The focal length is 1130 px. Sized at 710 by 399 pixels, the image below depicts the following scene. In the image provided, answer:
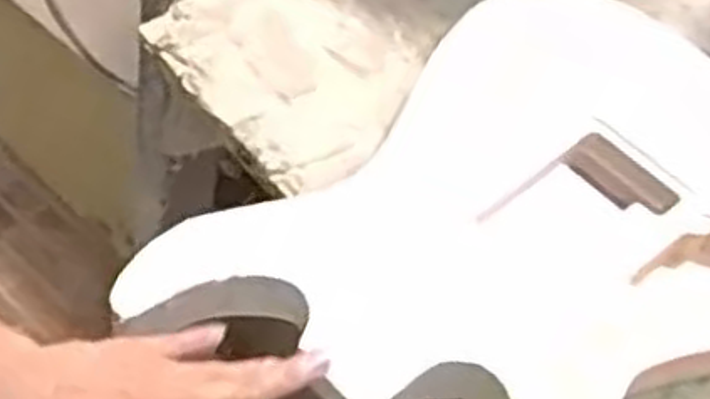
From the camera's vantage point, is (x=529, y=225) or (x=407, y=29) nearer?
(x=529, y=225)

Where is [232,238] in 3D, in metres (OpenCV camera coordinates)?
(-0.073, 0.023, 0.674)

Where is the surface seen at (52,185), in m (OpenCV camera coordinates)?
(-0.448, -0.022, 1.652)

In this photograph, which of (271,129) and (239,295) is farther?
(271,129)

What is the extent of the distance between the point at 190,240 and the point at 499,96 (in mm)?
245

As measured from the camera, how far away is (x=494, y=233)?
2.384 feet

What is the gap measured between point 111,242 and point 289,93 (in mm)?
798

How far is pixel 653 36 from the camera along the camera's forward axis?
83.6 cm

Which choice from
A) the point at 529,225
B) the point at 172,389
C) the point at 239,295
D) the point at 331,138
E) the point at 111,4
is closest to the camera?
the point at 172,389

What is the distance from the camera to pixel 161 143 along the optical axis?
1044 mm

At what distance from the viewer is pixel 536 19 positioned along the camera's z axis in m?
0.818

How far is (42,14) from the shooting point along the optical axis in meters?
1.372

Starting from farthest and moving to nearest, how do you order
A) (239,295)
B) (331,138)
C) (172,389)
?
(331,138) > (239,295) > (172,389)

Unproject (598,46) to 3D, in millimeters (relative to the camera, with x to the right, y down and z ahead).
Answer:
(167, -106, 814)

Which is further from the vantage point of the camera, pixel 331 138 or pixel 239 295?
pixel 331 138

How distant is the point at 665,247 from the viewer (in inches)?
28.41

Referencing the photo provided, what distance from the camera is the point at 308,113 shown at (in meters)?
0.824

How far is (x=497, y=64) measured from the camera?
31.31 inches

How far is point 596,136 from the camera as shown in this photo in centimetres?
77.5

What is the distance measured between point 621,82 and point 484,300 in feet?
0.667

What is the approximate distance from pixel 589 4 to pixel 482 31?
90 millimetres

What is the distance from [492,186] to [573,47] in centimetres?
13.1

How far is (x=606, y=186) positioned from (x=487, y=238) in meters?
0.093
